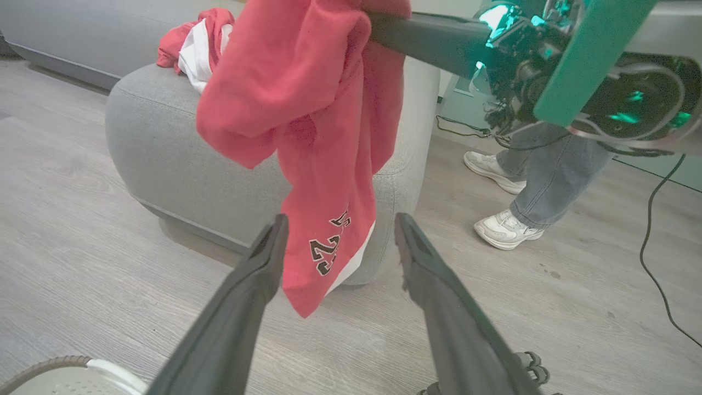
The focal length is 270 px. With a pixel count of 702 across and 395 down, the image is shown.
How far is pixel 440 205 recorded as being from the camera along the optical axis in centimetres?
94.3

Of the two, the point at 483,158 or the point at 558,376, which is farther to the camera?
the point at 483,158

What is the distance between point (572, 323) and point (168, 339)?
92.1cm

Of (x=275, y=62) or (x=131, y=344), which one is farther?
(x=131, y=344)

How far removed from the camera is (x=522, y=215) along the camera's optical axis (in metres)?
0.787

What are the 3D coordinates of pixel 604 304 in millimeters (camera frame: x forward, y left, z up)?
(723, -728, -332)

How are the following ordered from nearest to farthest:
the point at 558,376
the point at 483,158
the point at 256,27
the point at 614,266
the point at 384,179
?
the point at 256,27 → the point at 384,179 → the point at 558,376 → the point at 614,266 → the point at 483,158

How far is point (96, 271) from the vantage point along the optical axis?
528 mm

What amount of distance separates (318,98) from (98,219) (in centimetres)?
76.8

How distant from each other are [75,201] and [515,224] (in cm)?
120.5

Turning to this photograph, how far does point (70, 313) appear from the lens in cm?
45.8

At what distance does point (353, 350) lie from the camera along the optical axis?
51.9cm

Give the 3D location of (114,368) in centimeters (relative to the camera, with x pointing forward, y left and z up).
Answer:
(28.9, 26.7, -20.6)

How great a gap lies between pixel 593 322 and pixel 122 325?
3.543 feet

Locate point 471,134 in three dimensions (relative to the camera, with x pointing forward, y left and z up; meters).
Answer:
(1.492, -0.688, 0.301)

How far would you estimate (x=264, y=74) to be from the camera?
131 millimetres

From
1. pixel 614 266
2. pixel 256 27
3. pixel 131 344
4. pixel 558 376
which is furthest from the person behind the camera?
pixel 614 266

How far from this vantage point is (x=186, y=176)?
0.456m

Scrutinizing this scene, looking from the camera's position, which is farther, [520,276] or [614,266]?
[614,266]

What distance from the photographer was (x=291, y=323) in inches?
21.01

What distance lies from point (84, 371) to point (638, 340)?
115.5 centimetres

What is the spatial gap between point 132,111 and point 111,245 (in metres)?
0.338

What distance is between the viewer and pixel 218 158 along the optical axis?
419 mm
